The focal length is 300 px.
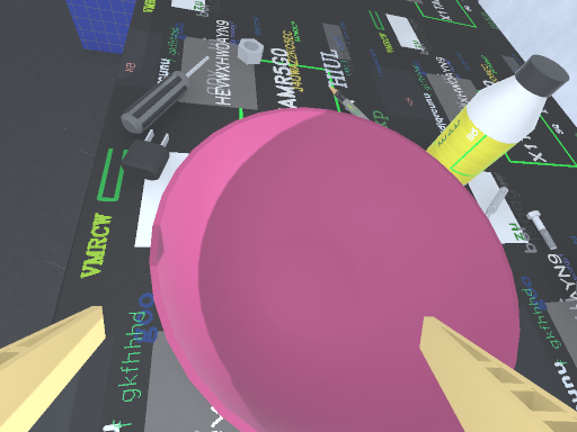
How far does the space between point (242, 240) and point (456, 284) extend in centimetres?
14.5

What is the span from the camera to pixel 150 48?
312mm

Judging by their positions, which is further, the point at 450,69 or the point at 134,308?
the point at 450,69

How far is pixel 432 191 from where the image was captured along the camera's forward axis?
21.0 cm

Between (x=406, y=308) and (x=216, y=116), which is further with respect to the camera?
(x=216, y=116)

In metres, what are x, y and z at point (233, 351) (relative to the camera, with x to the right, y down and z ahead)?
(-0.030, 0.074, 0.163)

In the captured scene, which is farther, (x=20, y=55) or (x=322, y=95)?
(x=20, y=55)

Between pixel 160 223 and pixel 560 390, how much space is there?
303 millimetres

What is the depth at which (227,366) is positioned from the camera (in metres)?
0.148

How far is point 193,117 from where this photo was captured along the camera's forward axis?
10.92 inches

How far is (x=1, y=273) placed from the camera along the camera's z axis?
747mm

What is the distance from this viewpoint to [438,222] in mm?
209

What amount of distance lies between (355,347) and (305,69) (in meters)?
0.305

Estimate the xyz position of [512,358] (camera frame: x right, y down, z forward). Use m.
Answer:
(0.106, 0.068, 0.142)

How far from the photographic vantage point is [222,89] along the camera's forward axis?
30.5 cm

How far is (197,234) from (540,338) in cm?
27.9

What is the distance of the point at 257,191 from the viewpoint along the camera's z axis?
219 millimetres
